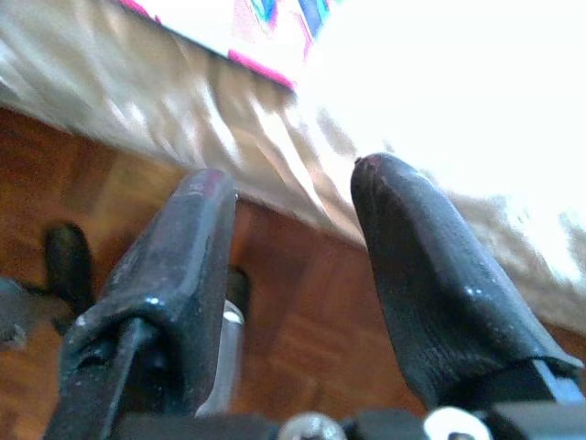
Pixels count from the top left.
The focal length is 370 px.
<question>What is the depth value of the surface at (476,422)? No need to be exact. Write numbers in words.</question>
<answer>Fifty-four millimetres</answer>
<question>Which of the surface at (238,153) and the surface at (341,265) is at the greater distance from the camera?</question>
<answer>The surface at (341,265)</answer>
<question>What's the camera's distance to the magazine at (266,27)? No need to be exact. Write numbers in words.</question>
<answer>Two hundred forty-six millimetres</answer>
<question>From this vantage point, how far off is the surface at (347,333)? No need to be exact. Write numbers in words.</question>
<answer>Seven hundred eight millimetres</answer>
<question>Give me the direct distance from the surface at (198,96) to the magazine at (266,27). No need to be exact. Write numbers in words.</question>
<answer>Sixty-seven millimetres</answer>
